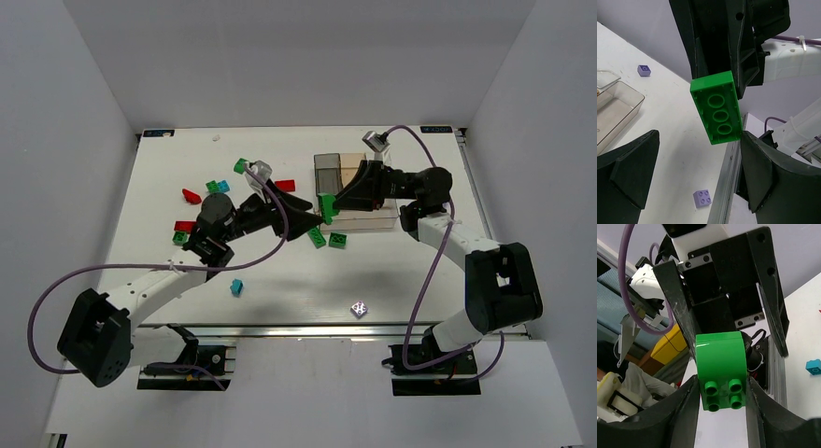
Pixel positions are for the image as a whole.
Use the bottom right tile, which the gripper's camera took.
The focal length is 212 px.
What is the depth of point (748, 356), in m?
0.62
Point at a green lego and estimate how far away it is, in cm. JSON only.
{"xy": [720, 365], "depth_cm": 13.5}
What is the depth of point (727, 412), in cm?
66.0
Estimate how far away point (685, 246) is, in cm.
21.6
